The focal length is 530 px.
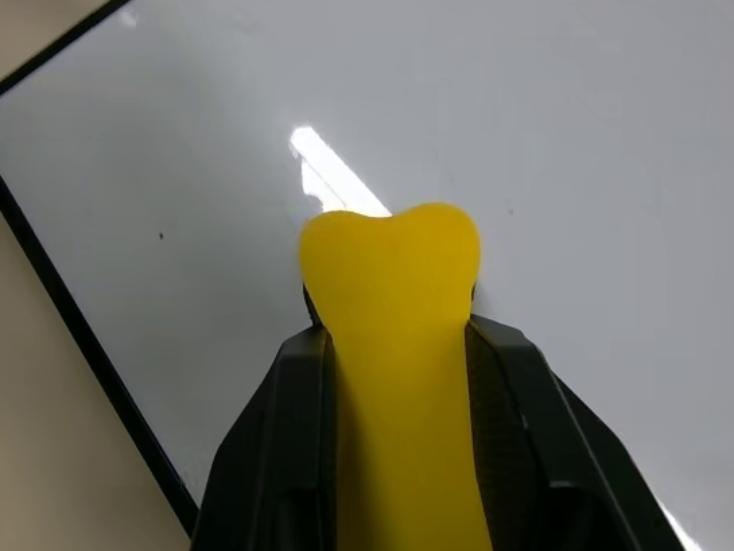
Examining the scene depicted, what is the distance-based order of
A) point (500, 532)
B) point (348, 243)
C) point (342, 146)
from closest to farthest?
1. point (500, 532)
2. point (348, 243)
3. point (342, 146)

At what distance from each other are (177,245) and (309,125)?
1.77 inches

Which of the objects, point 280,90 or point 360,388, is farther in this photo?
point 280,90

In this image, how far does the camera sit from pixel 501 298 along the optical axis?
0.400ft

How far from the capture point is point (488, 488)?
0.259ft

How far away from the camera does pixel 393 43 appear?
0.142m

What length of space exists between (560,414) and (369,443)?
3.4 cm

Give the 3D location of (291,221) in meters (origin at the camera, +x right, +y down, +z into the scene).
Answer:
(-0.018, -0.013, 0.130)

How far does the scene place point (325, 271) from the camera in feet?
0.320

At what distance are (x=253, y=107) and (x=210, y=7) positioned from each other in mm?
34

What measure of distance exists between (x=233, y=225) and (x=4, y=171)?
64 millimetres

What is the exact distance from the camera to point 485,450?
0.081m

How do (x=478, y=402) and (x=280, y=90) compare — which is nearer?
(x=478, y=402)

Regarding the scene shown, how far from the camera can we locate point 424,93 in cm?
13.7

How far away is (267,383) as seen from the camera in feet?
0.249

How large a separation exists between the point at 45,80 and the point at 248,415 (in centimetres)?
12.4

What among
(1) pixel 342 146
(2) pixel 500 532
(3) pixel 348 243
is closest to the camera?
(2) pixel 500 532

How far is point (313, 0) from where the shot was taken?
146mm

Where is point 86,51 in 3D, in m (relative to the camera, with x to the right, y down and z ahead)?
(-0.077, -0.062, 0.144)

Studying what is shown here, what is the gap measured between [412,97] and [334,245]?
0.189 ft

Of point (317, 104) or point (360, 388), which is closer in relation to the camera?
point (360, 388)

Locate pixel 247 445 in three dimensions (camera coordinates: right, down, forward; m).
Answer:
(-0.015, 0.022, 0.066)

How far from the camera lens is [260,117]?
0.137 metres
